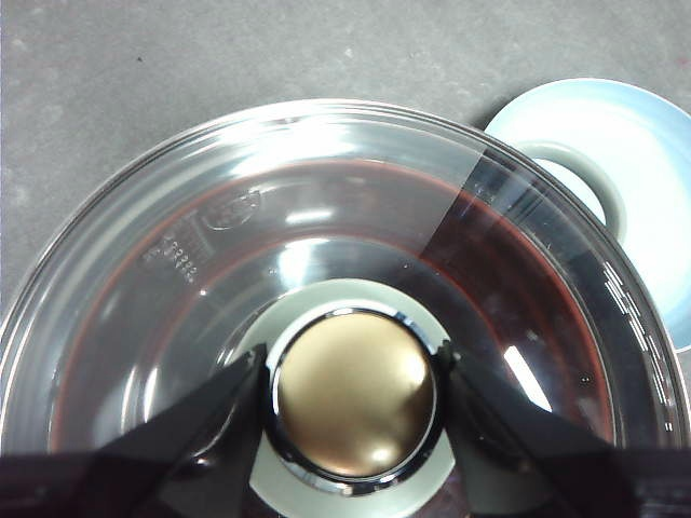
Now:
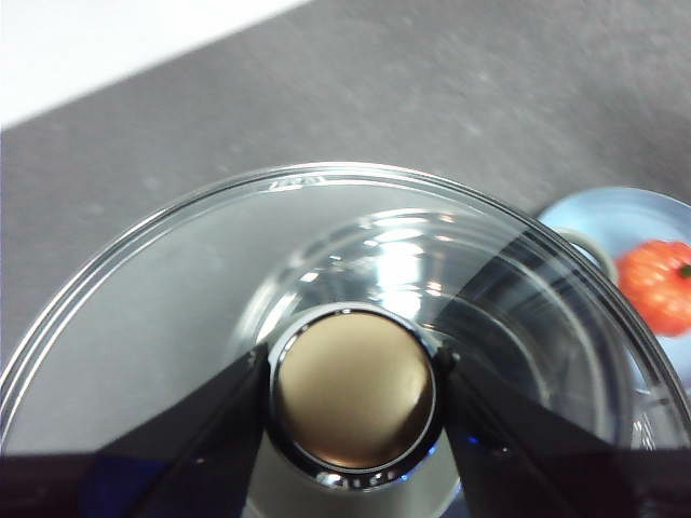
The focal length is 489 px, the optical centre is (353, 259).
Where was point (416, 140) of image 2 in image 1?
[317, 4]
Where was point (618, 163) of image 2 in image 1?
[580, 44]
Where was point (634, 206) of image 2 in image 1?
[601, 104]
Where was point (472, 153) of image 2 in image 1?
[395, 26]
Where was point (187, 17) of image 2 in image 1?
out of view
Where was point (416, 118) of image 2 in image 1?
out of view
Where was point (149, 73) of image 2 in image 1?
out of view
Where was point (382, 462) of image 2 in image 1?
moved
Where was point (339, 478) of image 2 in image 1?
moved
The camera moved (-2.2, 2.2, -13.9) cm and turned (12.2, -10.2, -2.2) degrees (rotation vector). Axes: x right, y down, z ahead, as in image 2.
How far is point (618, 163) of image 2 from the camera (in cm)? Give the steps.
Match in image 1: (580, 44)
Lens distortion: small
Corrected for the turn = (580, 44) rotated by (-12.2, 10.2, 2.2) degrees = (683, 155)
Shift in x = 683 - 618 = 65 px
Pixels from centre = 683 - 353 = 330 px
Depth = (focal length * move right - pixels from centre * move ahead) / shift = (489 * (-2.2) - 330 * (-13.9)) / 65 = (-1075.8 - (-4587)) / 65 = 3511.2 / 65 = 54.0 cm
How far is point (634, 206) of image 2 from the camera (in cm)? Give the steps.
Match in image 1: (601, 104)
Lens distortion: small
Corrected for the turn = (601, 104) rotated by (-12.2, 10.2, 2.2) degrees = (713, 214)
Shift in x = 713 - 634 = 79 px
Pixels from centre = 713 - 353 = 360 px
Depth = (focal length * move right - pixels from centre * move ahead) / shift = (489 * (-2.2) - 360 * (-13.9)) / 79 = (-1075.8 - (-5004)) / 79 = 3928.2 / 79 = 49.7 cm
